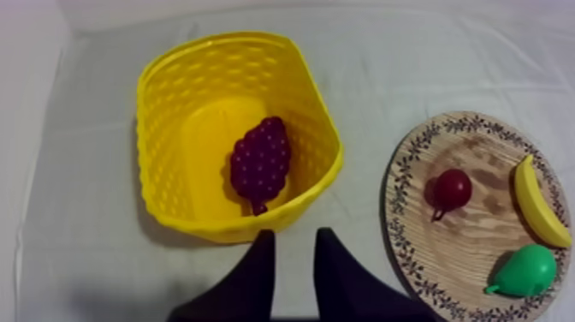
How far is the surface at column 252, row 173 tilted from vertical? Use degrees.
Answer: 77°
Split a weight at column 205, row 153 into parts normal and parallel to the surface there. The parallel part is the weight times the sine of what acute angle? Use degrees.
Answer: 1°
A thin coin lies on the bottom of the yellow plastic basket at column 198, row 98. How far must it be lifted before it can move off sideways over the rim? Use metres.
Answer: 0.112 metres
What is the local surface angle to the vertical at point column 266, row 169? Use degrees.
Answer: 69°
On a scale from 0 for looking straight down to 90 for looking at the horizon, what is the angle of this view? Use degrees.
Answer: 27°
